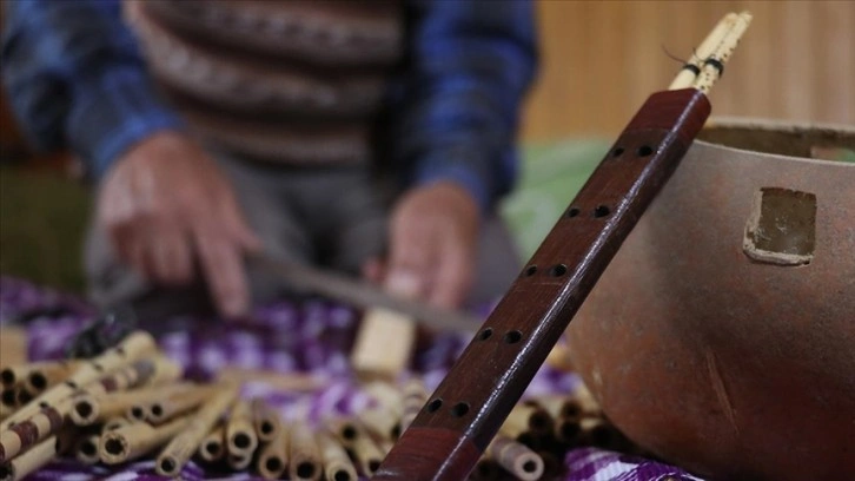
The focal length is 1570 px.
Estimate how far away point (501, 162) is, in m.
1.632
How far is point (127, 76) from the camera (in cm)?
146.6
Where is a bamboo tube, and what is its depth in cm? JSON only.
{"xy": [118, 403], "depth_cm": 97.1}
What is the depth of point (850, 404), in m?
0.859
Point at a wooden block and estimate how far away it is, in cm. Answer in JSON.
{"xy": [383, 344], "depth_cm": 135.1}
